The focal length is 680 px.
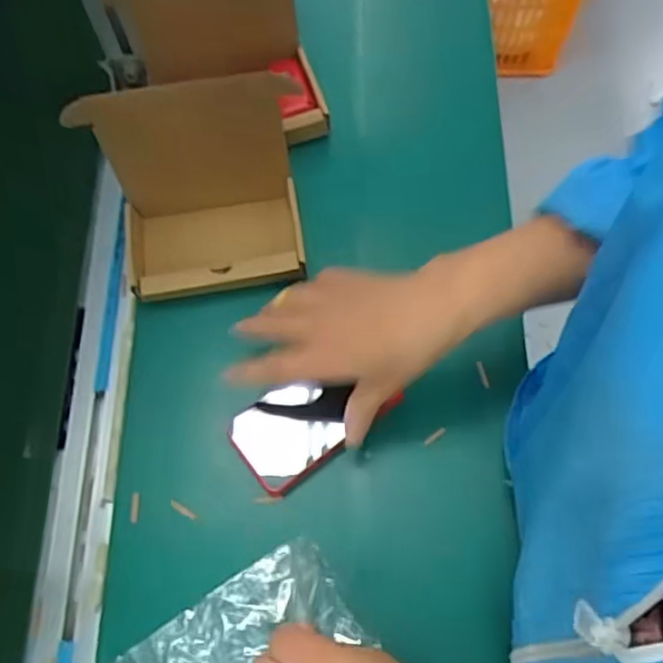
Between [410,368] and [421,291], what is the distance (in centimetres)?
4.6

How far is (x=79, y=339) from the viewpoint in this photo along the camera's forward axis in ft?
1.78

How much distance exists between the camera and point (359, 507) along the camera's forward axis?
1.565 feet

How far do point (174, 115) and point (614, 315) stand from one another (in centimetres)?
34.2

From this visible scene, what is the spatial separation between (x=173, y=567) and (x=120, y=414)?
118 mm

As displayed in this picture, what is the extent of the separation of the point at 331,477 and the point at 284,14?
1.280 ft

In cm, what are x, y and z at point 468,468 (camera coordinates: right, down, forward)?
(9.8, 9.8, 48.7)

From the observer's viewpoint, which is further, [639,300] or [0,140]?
[0,140]

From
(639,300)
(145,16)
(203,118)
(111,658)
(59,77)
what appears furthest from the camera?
(59,77)

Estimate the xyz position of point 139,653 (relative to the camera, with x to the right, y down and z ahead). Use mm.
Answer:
(-124, 207, 435)

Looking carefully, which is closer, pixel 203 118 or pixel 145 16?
pixel 203 118

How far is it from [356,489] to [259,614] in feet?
0.34

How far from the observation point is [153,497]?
481 mm

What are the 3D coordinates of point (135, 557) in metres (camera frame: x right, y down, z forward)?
(-0.134, 0.155, 0.464)

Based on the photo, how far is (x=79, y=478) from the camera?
1.606ft

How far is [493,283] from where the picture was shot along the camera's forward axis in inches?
14.84

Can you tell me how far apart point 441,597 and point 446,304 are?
205 millimetres

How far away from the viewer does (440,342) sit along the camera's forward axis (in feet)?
1.28

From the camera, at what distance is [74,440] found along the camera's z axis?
502 millimetres

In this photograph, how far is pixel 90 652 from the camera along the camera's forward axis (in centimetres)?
44.2

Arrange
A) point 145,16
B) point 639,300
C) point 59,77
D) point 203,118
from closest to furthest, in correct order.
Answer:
point 639,300 → point 203,118 → point 145,16 → point 59,77

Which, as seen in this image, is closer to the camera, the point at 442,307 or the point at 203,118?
the point at 442,307

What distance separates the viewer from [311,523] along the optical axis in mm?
471
